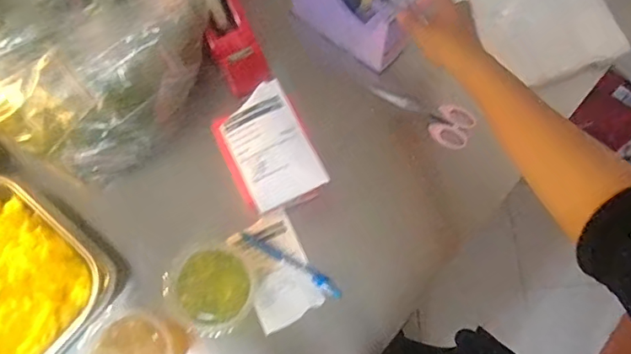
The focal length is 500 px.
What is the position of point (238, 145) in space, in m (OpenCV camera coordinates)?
(-0.080, -0.033, 0.516)

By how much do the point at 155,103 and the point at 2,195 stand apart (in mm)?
198

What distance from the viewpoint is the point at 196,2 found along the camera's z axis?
22.61 inches

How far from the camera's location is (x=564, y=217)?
421 millimetres

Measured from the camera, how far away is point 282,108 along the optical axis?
522mm

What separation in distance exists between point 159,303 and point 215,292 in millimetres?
63

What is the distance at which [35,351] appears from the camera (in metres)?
0.500

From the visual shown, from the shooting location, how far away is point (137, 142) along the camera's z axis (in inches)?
22.97

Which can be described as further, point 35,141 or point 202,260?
point 35,141

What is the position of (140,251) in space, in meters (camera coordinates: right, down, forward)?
(-0.232, 0.099, 0.657)

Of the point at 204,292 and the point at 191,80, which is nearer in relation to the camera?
the point at 204,292

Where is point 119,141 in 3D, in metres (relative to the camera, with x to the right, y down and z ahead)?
(-0.226, -0.041, 0.573)

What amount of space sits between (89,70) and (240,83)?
0.175m

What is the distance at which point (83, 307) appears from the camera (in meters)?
0.525

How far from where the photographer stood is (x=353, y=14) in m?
0.618

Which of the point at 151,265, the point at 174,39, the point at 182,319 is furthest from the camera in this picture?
the point at 151,265

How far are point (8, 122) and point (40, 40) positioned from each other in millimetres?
97

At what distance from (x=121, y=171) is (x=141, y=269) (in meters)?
0.140

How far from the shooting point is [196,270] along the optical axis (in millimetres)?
502

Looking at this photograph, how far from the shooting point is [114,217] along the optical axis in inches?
25.39

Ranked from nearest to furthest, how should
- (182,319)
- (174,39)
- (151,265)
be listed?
(182,319) < (174,39) < (151,265)

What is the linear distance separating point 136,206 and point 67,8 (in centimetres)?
25.4

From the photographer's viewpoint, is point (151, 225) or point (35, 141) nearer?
point (35, 141)
